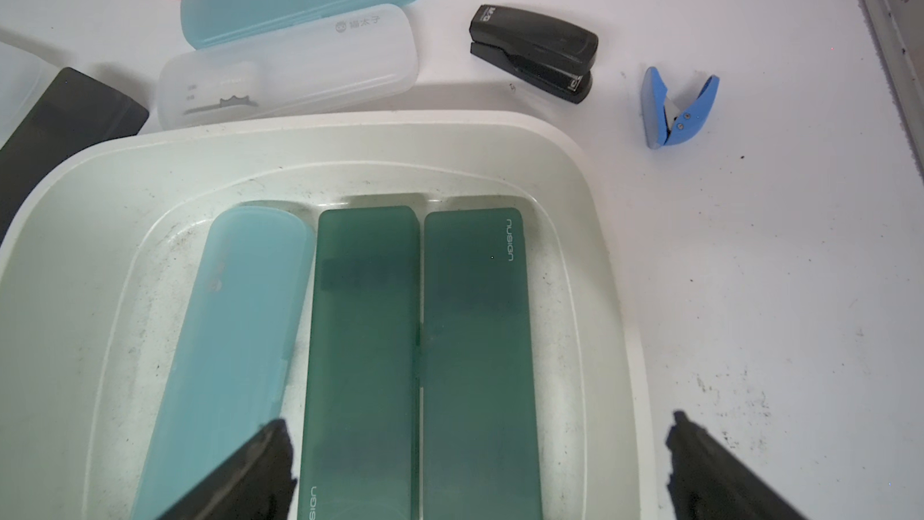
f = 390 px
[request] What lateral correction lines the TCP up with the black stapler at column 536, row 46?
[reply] right 4.6 cm
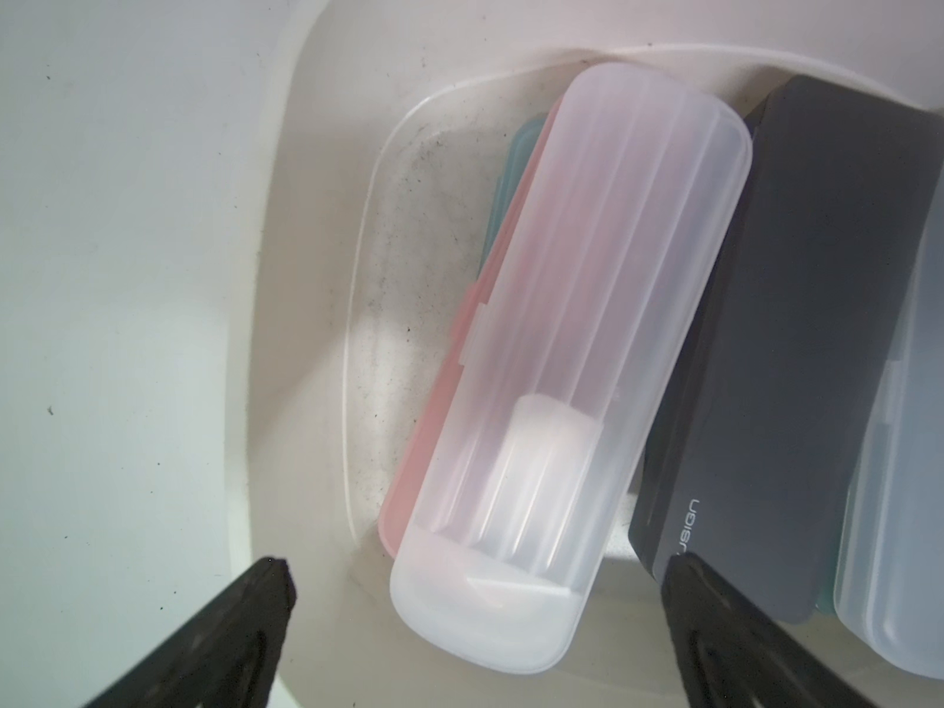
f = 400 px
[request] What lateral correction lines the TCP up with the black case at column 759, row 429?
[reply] right 11.0 cm
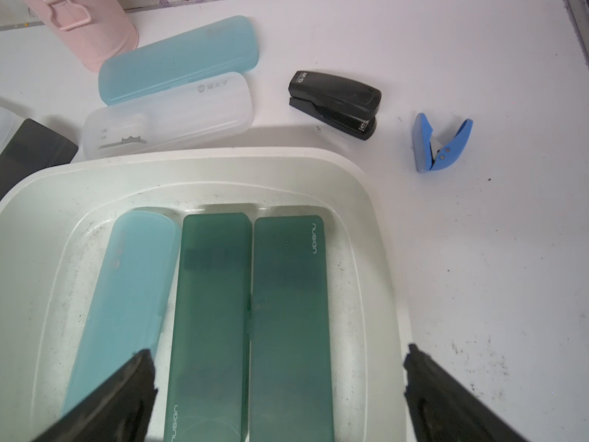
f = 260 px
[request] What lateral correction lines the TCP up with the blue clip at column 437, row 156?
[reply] right 16.2 cm
